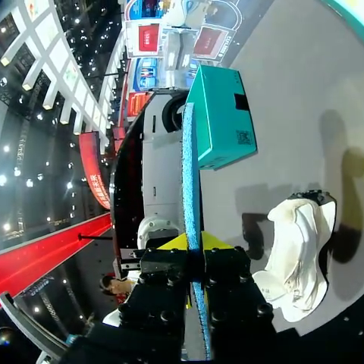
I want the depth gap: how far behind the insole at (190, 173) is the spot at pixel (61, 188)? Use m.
4.68 metres
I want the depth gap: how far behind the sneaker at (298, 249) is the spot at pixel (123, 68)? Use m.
5.89 metres
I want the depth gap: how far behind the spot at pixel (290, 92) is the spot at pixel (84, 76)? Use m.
4.73 metres
